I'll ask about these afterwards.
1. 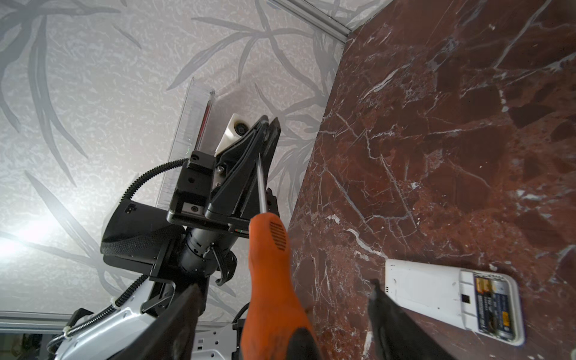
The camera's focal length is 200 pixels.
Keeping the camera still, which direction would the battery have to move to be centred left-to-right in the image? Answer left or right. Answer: left
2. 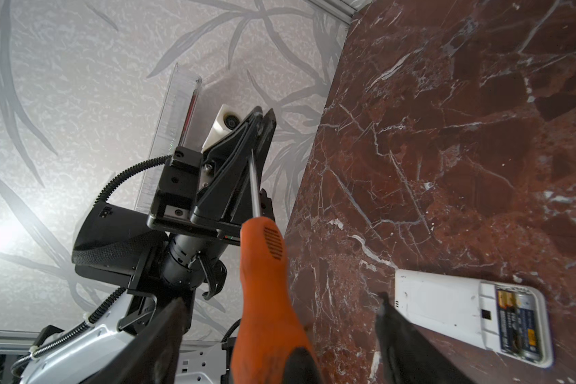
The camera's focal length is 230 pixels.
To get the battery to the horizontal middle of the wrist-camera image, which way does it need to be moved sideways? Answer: left
